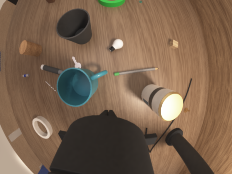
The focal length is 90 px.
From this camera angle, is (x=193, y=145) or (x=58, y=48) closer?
(x=58, y=48)

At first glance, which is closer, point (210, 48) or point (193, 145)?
point (210, 48)

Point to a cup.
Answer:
(75, 26)

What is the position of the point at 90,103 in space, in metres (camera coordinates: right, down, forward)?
(-0.078, 0.049, 0.275)

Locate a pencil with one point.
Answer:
(135, 71)

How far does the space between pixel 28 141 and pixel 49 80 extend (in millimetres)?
444

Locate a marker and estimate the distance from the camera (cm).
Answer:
(51,69), 23.5 cm

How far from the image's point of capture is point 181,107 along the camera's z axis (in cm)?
16.1

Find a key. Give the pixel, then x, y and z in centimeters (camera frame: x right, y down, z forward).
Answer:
[76, 64], at (-11.6, -6.8, 25.1)

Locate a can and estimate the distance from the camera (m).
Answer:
[162, 101], 0.157 m

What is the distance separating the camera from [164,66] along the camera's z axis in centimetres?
26.8

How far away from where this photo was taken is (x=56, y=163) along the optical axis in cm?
2.7

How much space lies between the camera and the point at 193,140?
0.341 metres

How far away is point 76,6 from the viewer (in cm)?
21.9

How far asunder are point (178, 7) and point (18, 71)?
757 millimetres

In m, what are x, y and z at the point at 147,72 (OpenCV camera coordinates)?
(0.097, -0.046, 0.268)

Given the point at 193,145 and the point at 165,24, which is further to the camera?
the point at 193,145

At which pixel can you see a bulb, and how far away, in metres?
[116, 45], 0.229 metres

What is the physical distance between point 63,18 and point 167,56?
323 millimetres

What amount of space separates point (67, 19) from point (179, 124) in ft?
1.747

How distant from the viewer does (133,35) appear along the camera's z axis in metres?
0.249

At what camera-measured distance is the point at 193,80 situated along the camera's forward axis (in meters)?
0.281

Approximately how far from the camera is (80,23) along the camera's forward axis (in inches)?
8.23
